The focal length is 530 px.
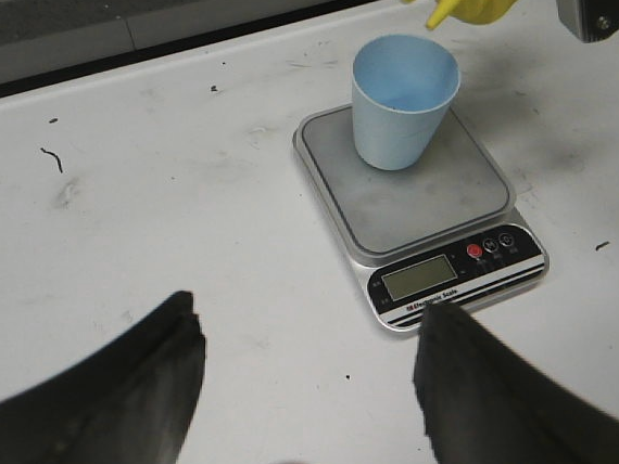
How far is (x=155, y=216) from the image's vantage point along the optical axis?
1.456 feet

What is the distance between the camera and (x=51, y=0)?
44.1cm

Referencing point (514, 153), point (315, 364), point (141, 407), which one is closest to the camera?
point (141, 407)

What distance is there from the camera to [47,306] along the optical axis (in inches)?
15.89

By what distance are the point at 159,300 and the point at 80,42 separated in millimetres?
264

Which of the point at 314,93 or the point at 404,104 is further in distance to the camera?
the point at 314,93

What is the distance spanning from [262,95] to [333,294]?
216mm

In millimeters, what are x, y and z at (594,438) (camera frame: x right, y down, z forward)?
(37, 26, 69)

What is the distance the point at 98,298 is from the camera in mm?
407

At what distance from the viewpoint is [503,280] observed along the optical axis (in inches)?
15.77

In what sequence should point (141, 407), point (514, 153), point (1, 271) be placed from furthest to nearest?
point (514, 153), point (1, 271), point (141, 407)

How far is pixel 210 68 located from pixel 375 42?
213 mm

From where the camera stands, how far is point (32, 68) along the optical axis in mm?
503

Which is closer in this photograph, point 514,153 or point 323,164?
point 323,164

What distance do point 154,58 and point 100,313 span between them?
270 millimetres

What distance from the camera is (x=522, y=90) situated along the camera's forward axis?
526 millimetres

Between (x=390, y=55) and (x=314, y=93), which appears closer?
(x=390, y=55)

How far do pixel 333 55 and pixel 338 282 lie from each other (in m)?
0.254

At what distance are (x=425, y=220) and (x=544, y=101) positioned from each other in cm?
21.8

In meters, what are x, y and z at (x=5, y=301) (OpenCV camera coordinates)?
(-0.224, 0.051, 0.404)

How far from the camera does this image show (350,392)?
377mm

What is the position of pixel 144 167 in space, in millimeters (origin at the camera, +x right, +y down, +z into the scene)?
(-144, -57, 468)

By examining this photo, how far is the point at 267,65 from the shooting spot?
0.533 m
